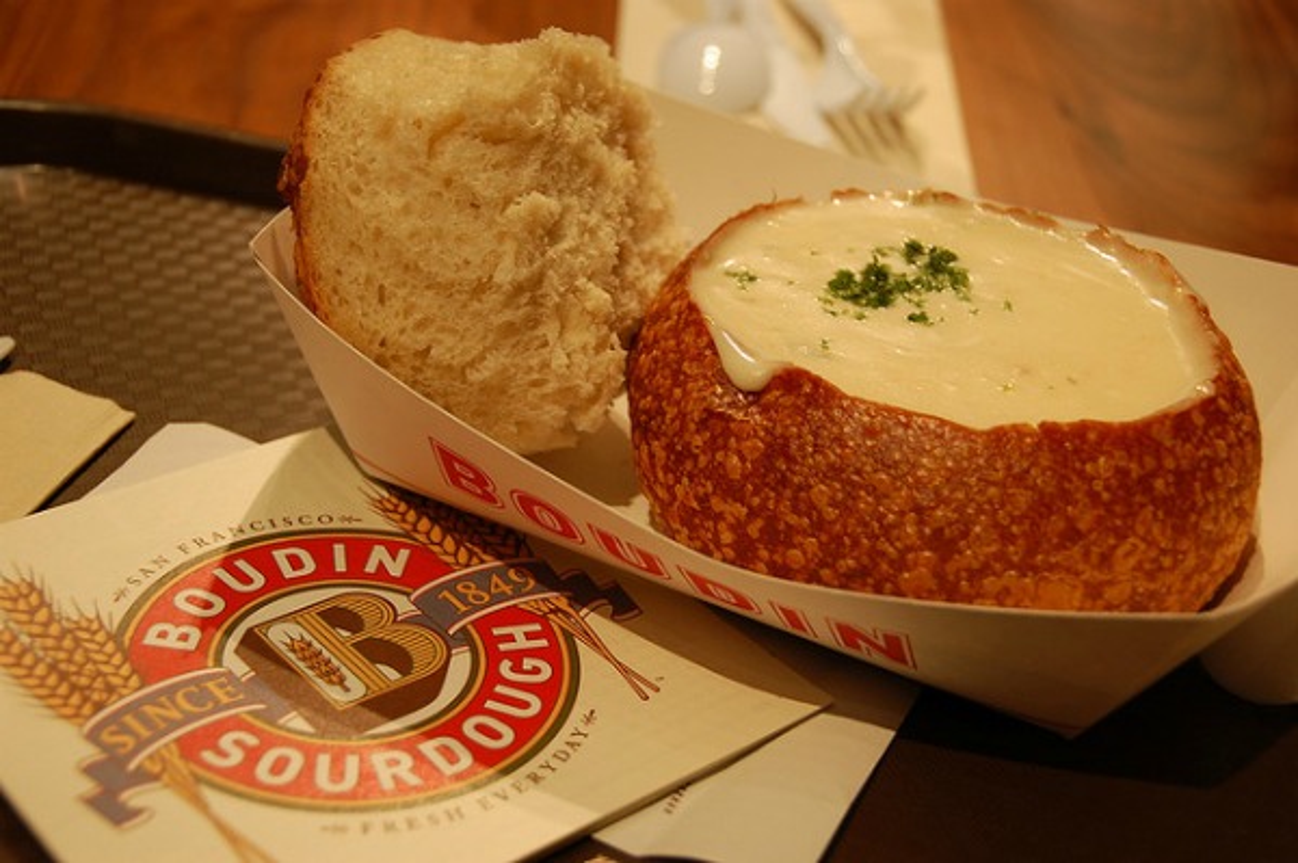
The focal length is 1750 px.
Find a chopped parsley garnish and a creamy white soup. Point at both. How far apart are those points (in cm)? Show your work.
Chopped parsley garnish: at (903, 280), depth ≈ 40.7 cm
Creamy white soup: at (950, 314), depth ≈ 39.5 cm
Offset across the image ≈ 1.3 cm
Depth offset = 40.7 - 39.5 = 1.2 cm
Distance = √(offset across the image² + depth offset²) = √(1.3² + 1.2²) = 1.8 cm
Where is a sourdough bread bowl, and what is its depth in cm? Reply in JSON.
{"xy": [939, 416], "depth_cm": 36.2}
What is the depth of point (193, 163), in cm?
52.5
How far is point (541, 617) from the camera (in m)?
0.382
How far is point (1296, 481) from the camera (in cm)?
40.0
